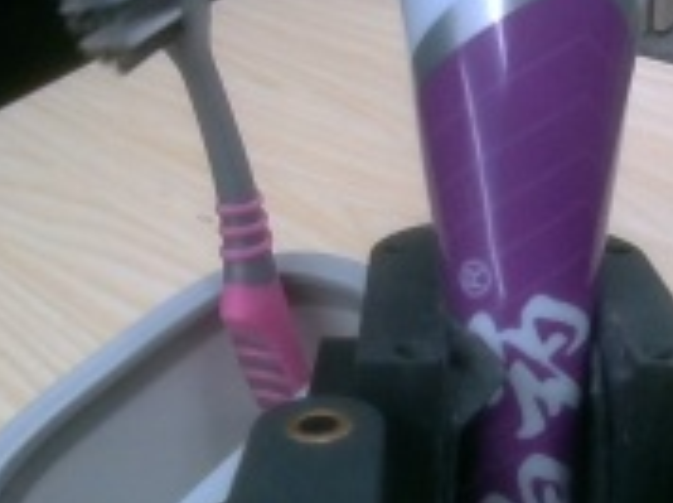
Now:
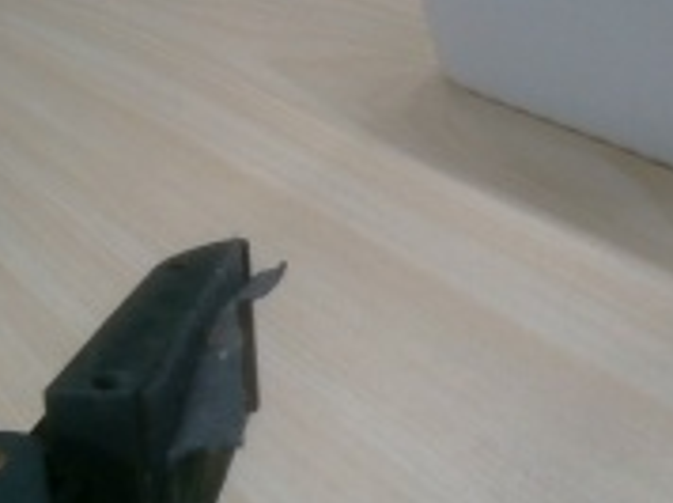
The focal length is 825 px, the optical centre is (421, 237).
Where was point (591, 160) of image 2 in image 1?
out of view
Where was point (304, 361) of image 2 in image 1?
out of view
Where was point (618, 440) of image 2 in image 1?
out of view
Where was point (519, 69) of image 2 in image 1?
out of view
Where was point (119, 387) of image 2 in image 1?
on the gripper
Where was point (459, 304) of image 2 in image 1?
out of view
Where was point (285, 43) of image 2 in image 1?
out of view
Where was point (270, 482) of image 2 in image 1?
out of view
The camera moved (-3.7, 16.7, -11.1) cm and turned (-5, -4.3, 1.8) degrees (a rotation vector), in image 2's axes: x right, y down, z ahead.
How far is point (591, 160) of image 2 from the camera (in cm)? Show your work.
In image 1: out of view, so can't triangulate
Estimated depth ≈ 26.2 cm
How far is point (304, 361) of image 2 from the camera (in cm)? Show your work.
In image 1: out of view, so can't triangulate
Estimated depth ≈ 23.0 cm
